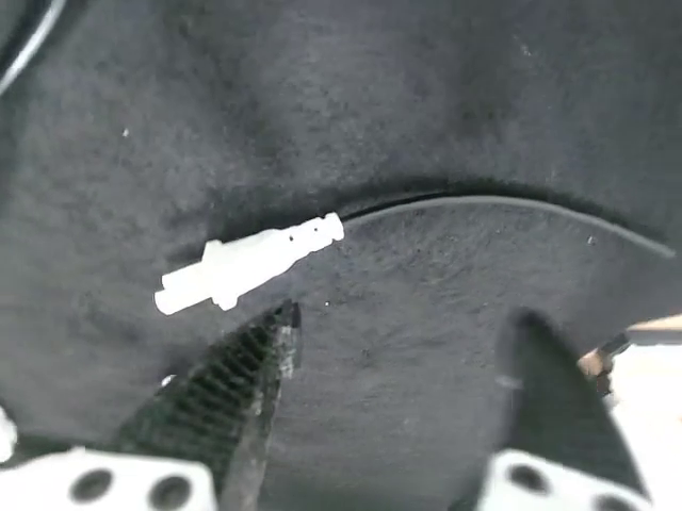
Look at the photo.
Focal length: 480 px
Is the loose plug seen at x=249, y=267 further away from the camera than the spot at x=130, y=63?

Yes.

